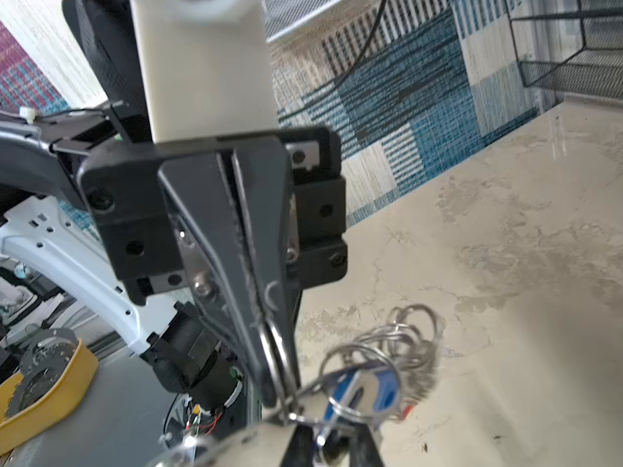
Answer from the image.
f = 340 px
camera depth of the surface at x=58, y=5 (cm):
56.3
range to the surface at x=539, y=251 (cm):
41.3
distance camera to the surface at x=246, y=214 (cm):
10.8
measured depth of the surface at x=564, y=239 (cm):
40.8
depth excess of the surface at x=379, y=231 over the surface at x=535, y=417 (cm):
35.4
estimated depth of the surface at x=324, y=178 (cm):
15.6
